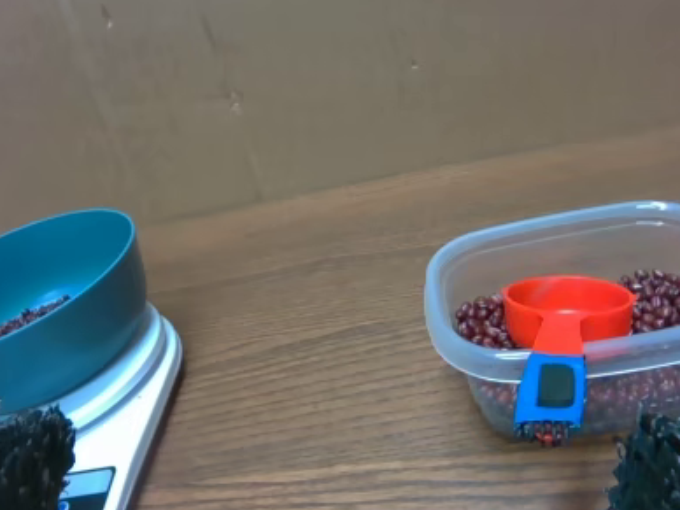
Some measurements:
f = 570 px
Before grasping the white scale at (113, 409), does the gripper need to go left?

Yes.

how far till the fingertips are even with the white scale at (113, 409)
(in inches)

~7.9 in.

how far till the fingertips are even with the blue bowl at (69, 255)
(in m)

~0.325 m.

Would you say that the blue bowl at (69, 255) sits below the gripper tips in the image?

No.

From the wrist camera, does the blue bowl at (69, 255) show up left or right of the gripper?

Left.

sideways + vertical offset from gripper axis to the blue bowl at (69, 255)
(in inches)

Left 8.8 in; down 5.1 in.

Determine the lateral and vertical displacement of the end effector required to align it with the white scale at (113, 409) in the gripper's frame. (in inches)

Left 5.8 in; down 6.8 in.

